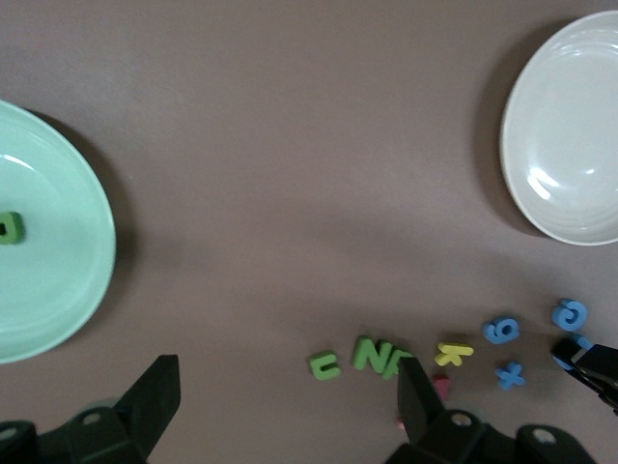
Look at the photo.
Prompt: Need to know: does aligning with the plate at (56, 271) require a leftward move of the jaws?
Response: Yes.

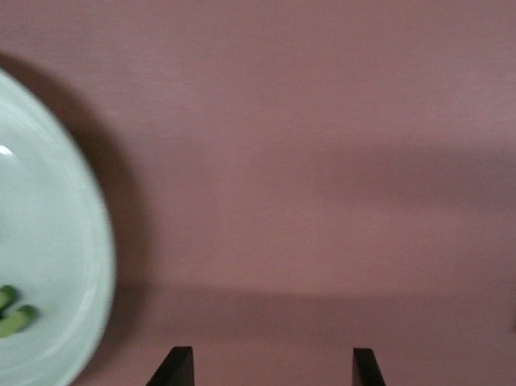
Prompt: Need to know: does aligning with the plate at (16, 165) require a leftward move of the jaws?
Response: Yes.

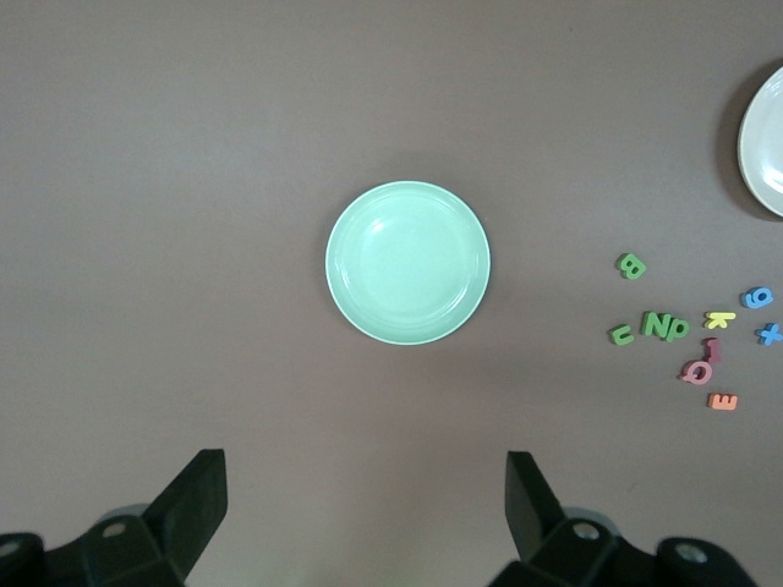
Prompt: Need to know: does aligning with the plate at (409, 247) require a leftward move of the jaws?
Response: No.

